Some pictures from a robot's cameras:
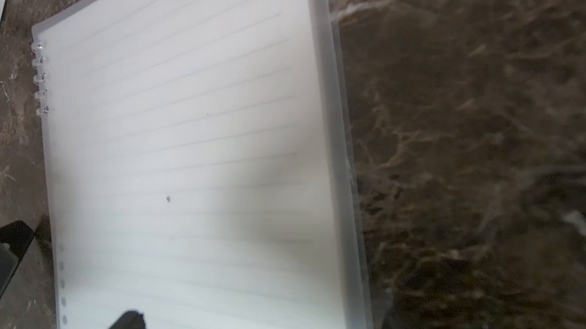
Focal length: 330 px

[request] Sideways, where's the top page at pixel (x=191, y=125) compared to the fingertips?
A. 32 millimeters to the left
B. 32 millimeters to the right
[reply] A
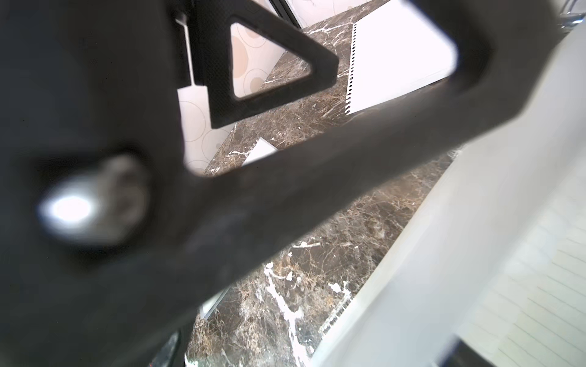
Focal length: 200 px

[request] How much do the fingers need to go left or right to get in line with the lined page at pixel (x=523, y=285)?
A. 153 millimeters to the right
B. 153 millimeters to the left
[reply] A
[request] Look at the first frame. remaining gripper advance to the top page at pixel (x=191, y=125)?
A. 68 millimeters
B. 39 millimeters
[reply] A
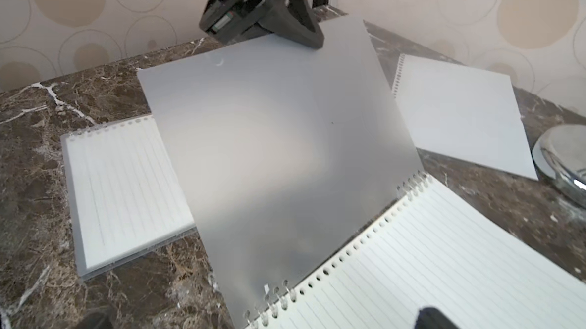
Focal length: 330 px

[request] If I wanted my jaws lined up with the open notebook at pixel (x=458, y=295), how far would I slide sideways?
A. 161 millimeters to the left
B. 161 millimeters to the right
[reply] B
